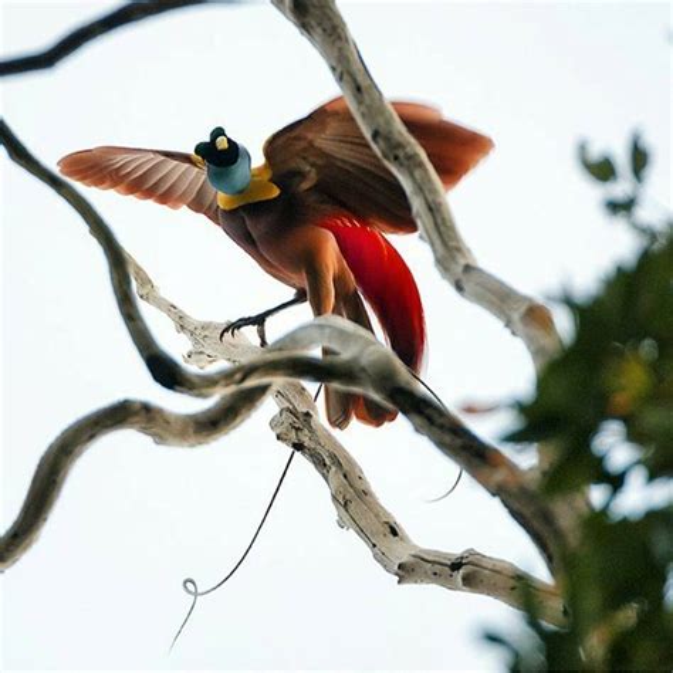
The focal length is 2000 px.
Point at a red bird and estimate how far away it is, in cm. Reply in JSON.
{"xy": [305, 213], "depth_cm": 138.0}
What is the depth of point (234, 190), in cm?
143.8
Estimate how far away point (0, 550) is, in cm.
102.7
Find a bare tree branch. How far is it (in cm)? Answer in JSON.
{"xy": [355, 480], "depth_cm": 125.7}
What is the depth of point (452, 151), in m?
1.23
